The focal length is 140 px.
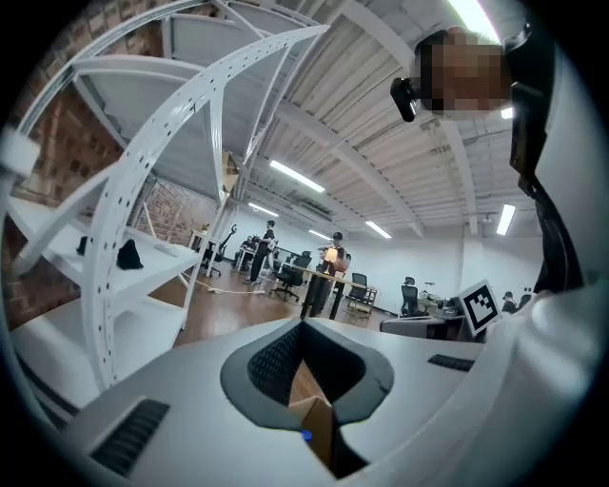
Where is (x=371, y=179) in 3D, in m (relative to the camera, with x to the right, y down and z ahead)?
(1.255, -1.166, 2.460)

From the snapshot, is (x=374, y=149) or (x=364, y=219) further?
(x=364, y=219)

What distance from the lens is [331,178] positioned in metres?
3.239

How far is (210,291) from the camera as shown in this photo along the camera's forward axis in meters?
1.780

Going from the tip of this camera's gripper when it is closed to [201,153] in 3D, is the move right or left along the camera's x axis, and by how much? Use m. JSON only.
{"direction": "left", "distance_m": 0.342}

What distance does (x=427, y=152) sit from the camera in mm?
1685

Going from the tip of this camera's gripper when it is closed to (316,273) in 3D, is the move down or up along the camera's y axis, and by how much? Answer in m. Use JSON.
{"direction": "down", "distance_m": 0.279}

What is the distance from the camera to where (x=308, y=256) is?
3.286m

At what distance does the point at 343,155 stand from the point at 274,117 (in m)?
1.377

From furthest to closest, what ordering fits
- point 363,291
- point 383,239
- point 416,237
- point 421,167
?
point 383,239 → point 416,237 → point 363,291 → point 421,167

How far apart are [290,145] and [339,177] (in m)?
1.288

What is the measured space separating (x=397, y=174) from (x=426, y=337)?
10.386 feet

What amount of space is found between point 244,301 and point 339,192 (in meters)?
3.341

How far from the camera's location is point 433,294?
2.883 meters

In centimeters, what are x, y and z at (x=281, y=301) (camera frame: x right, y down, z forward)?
(-44.1, 113.6, 253.9)

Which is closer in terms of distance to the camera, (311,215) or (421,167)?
(421,167)

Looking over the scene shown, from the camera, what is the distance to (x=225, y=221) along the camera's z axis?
4.976 meters

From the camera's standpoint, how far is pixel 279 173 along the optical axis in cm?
335.1

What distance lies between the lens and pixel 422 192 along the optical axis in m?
2.555

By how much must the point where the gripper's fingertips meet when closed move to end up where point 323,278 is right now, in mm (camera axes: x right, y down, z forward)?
(203, 382, 1533)

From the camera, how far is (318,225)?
5.357 m

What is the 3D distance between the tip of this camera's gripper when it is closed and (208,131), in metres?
0.428

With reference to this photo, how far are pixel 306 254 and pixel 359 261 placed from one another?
257.8 centimetres

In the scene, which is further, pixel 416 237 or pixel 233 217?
pixel 233 217

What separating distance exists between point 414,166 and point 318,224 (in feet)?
11.988

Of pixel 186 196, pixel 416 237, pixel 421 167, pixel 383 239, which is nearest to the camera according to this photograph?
pixel 186 196

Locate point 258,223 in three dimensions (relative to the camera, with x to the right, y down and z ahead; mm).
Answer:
(-1805, -696, 5412)
